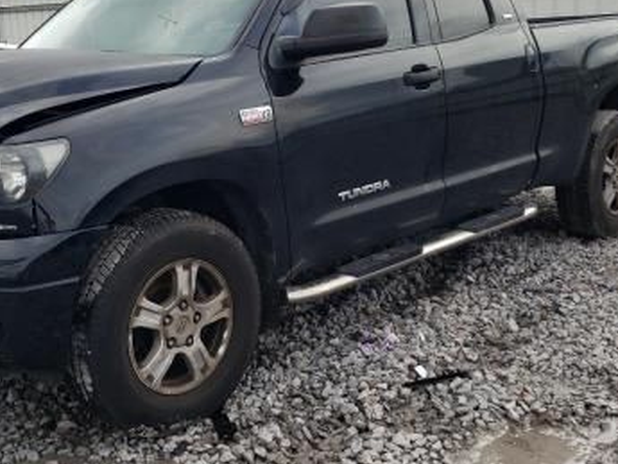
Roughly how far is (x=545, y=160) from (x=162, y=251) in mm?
2917

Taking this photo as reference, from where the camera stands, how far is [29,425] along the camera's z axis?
3.30m

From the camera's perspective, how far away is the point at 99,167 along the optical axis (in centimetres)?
282

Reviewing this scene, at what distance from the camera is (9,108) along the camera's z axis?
2.78 m

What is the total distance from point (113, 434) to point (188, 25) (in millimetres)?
1735

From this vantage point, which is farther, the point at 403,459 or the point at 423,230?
the point at 423,230

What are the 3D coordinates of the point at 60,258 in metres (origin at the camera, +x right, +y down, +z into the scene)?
(-0.82, 0.09, 2.74)

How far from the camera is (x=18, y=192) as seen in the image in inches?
107

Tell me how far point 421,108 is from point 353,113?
50cm

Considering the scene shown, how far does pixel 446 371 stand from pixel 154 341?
4.64 feet

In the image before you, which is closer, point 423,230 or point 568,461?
point 568,461

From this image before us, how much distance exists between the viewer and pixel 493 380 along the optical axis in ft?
12.4

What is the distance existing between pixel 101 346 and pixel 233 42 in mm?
1358

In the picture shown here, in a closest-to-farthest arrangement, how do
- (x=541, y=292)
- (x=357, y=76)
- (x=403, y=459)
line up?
(x=403, y=459)
(x=357, y=76)
(x=541, y=292)

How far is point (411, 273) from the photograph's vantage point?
5126 millimetres

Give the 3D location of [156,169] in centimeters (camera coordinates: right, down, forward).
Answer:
(-54, -22, 296)

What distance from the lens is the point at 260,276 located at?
353 cm

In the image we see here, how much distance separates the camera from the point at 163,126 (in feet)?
9.87

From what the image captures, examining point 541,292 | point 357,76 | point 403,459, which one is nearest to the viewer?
point 403,459

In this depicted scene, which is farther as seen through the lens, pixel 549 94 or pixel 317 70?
pixel 549 94

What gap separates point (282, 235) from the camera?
3.49 metres

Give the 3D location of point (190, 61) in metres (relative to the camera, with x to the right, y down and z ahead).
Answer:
(-0.46, -0.66, 3.24)

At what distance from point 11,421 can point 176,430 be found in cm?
70
